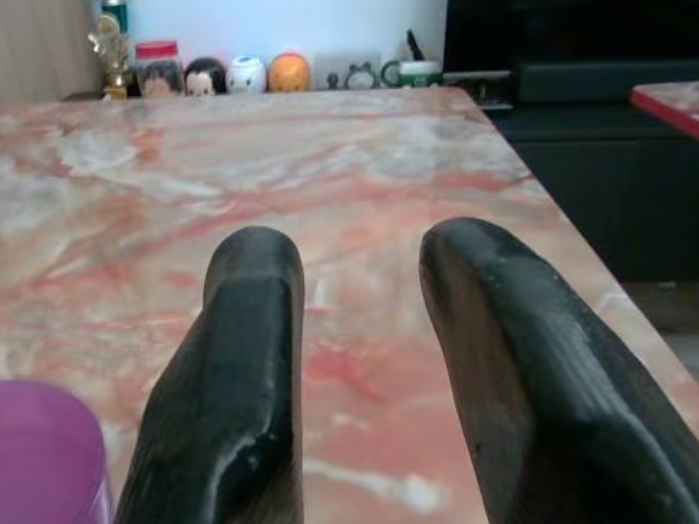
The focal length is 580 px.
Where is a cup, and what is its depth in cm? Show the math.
Location: (414, 75)
Endpoints: (381, 73), (441, 73)
Size in pixels = 441 - 381 = 60 px
Real size ≈ 13.3 cm
Distance = focal length × real size / size in pixels = 580 × 13.3 / 60 = 128.6 cm
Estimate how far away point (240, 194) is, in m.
0.450
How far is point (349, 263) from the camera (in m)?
0.345
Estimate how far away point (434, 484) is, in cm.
20.6
